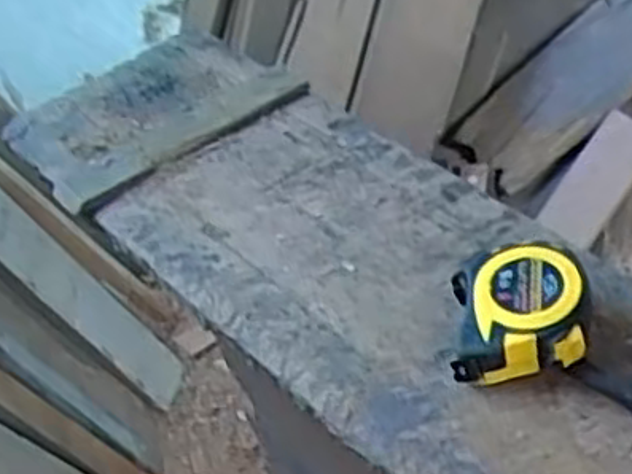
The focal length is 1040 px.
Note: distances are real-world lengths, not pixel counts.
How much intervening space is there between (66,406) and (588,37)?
0.810m

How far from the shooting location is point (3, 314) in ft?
3.363

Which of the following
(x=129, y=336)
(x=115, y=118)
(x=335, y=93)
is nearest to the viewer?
(x=115, y=118)

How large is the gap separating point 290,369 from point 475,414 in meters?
0.100

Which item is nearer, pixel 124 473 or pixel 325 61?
pixel 124 473

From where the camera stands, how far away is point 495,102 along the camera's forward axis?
139.7cm

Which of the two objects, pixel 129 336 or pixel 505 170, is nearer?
pixel 129 336

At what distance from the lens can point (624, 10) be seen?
4.432 ft

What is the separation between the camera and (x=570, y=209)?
4.504 ft

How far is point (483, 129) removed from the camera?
1.399 metres

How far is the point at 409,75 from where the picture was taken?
4.459ft

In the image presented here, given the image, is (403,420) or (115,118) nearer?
(403,420)

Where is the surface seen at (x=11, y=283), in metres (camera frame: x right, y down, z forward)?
(-0.310, 0.048, 1.053)

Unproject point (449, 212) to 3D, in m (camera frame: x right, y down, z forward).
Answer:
(0.079, -0.015, 0.620)

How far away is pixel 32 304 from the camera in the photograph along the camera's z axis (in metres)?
1.069

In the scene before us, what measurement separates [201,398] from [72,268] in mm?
216

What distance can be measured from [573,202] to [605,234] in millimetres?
66

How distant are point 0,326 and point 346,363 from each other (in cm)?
56.7

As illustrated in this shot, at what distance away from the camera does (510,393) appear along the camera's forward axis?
0.514 metres

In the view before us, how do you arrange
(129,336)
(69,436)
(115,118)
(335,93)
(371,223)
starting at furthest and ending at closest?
(335,93) > (129,336) > (69,436) > (115,118) > (371,223)

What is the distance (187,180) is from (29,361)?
43.6 cm

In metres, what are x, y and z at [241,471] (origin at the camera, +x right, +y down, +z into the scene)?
(-0.083, 0.259, 1.140)

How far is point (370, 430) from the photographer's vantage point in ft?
1.673
